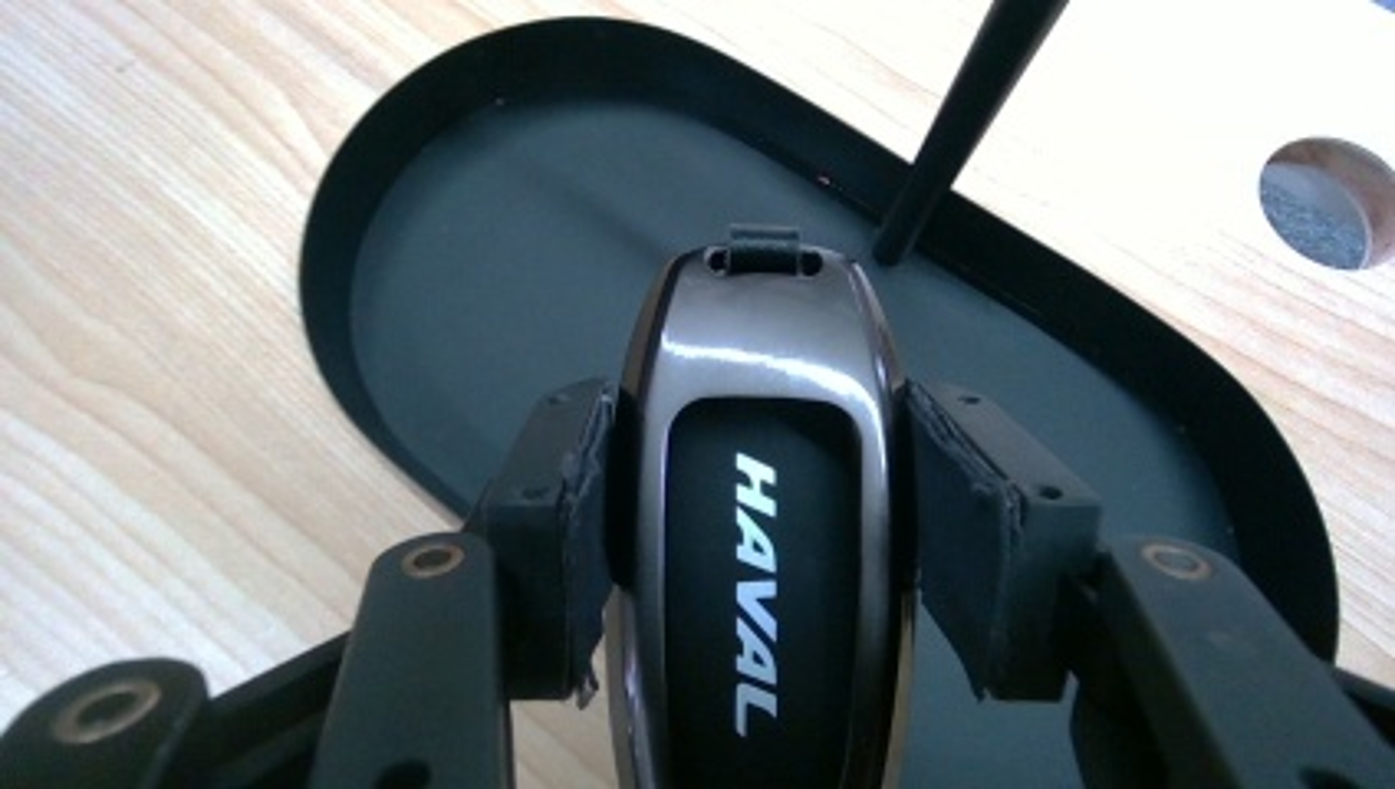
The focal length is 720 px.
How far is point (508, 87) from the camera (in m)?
0.24
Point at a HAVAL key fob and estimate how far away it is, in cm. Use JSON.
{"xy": [758, 619], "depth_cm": 8.8}
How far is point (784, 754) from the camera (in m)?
0.09
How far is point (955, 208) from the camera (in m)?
0.21
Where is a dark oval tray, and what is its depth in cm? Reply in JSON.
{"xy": [564, 156], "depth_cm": 24.1}
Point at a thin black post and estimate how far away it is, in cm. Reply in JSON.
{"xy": [952, 139], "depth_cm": 16.8}
